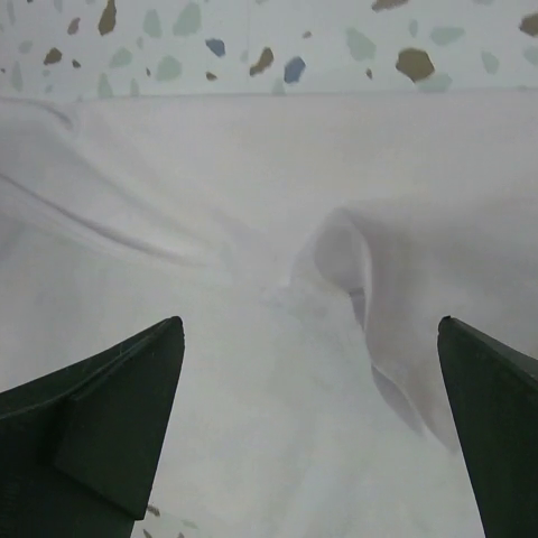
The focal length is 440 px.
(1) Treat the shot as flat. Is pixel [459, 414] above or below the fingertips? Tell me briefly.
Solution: Pixel [459, 414] appears below the fingertips in the shot.
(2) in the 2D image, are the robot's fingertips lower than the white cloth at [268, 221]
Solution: Yes.
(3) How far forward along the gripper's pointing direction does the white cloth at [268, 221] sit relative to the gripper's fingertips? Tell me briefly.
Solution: Roughly 12.4 centimetres ahead of the tips.
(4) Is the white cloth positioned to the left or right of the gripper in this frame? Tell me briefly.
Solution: Left, no doubt.
